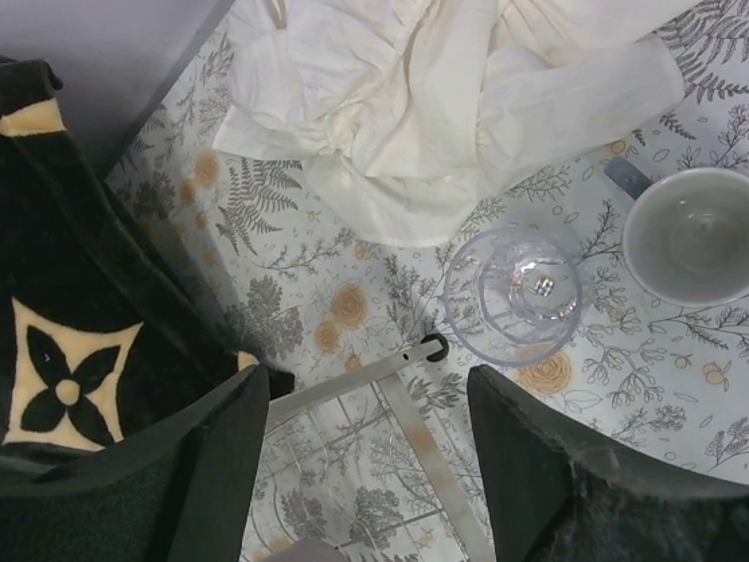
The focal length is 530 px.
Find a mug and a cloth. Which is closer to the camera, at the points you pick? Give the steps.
Mug: at (705, 229), depth ~ 32.5 cm
Cloth: at (421, 92), depth ~ 35.8 cm
Depths: 32.5 < 35.8
Answer: mug
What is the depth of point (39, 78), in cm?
45.0
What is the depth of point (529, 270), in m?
0.39
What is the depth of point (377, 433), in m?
0.48
